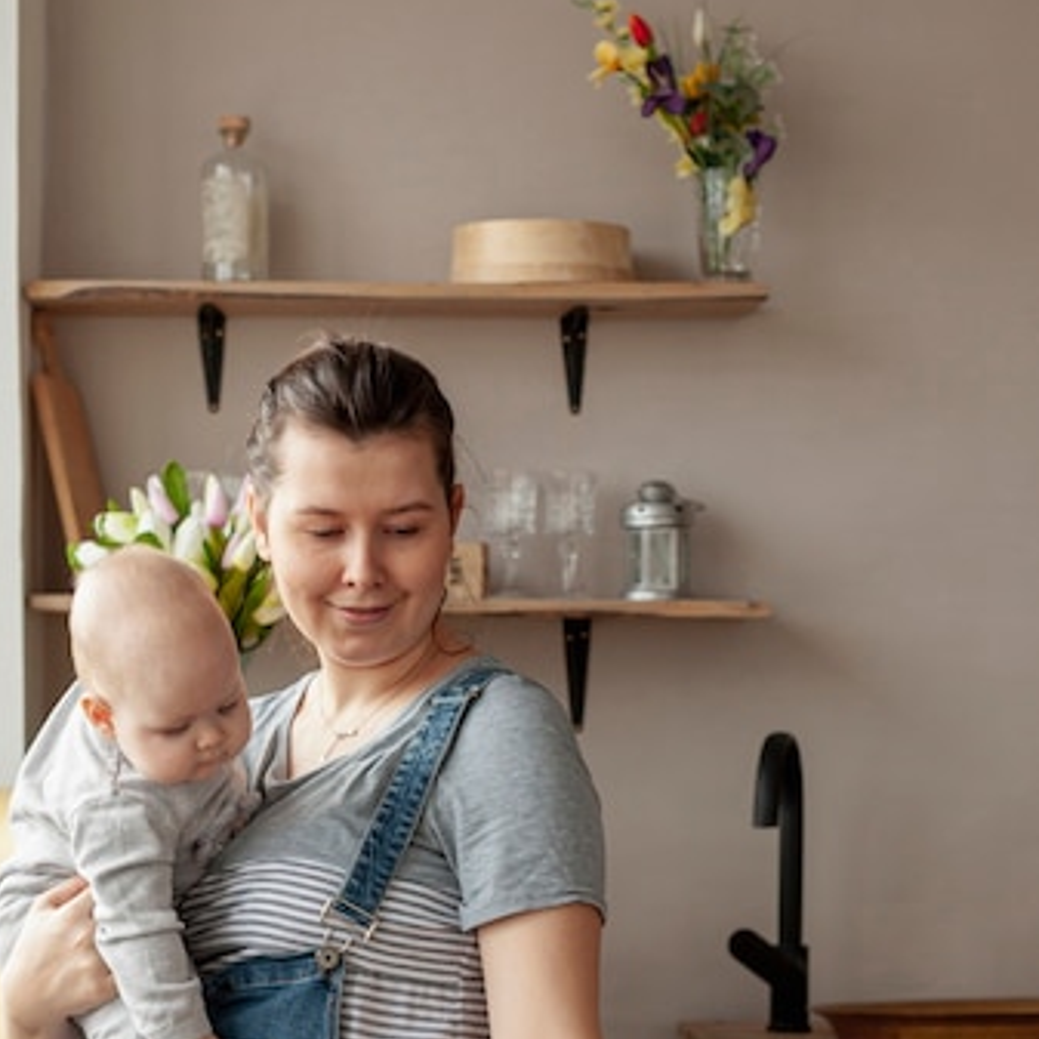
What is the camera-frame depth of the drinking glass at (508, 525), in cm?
361.9
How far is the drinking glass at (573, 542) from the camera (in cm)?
363.3
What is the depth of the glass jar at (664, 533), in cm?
359.0
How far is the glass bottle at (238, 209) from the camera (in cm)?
355.5
